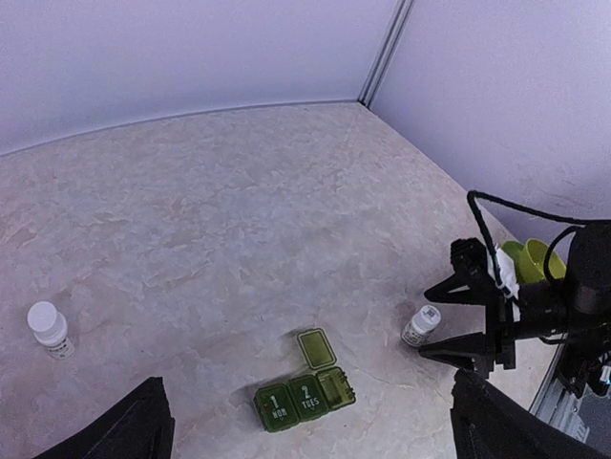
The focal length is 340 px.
**For a person standing opposite the camera and facing it, which side of the lid near 315,344 is the small white bottle near 48,324 on from their point of view, left or right?**
right

**After the small white bottle near 48,324 and the lid near 315,344 trade places, the small white bottle near 48,324 ends up on which side of where it started in the image, right or left?**
right

